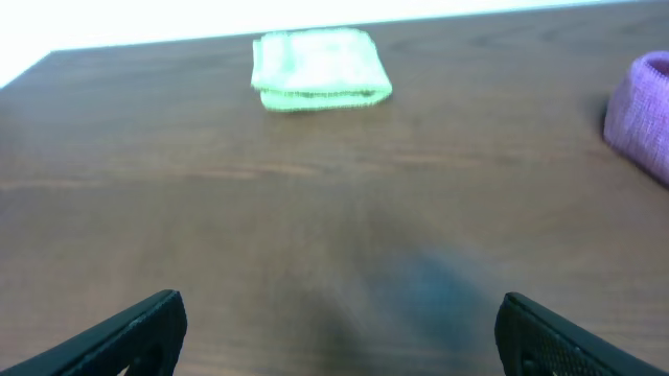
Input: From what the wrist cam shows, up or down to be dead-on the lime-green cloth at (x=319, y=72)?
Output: up
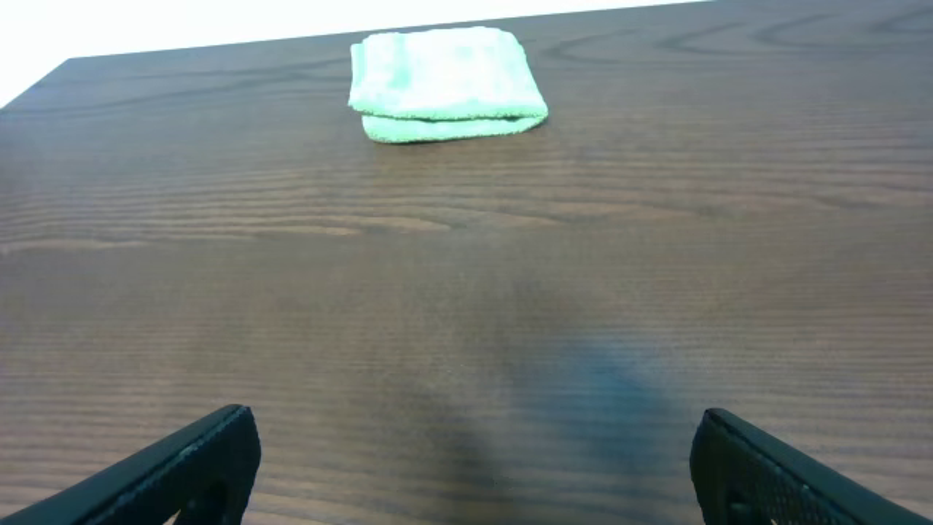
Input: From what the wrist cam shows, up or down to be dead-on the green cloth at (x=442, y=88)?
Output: up
